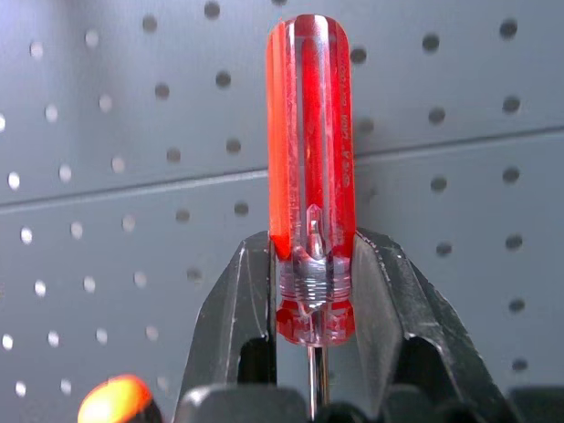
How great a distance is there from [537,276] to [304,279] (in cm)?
11.3

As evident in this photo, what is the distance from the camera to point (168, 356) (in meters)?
0.17

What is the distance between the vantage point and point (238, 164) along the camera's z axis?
0.15m

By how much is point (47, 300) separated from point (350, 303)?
0.497ft

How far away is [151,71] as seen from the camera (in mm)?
150

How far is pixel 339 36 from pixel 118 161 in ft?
0.36

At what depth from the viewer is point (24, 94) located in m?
0.16

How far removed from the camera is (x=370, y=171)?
0.15 metres

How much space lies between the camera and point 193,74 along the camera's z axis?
0.488 ft

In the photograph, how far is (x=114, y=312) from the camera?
167mm

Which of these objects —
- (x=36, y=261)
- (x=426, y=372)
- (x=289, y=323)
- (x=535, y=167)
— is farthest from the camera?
(x=36, y=261)

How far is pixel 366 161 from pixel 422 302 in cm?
8.7

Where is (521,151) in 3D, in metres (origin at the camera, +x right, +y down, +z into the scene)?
(0.095, -0.024, 0.141)

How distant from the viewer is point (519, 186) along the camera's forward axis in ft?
0.47

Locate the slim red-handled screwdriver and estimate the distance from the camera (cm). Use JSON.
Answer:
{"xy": [310, 172], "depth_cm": 9.4}

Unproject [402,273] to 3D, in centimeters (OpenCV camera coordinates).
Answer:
(2.5, 1.3, 7.6)

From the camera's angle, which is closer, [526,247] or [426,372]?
[426,372]

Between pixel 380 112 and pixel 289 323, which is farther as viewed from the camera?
pixel 380 112
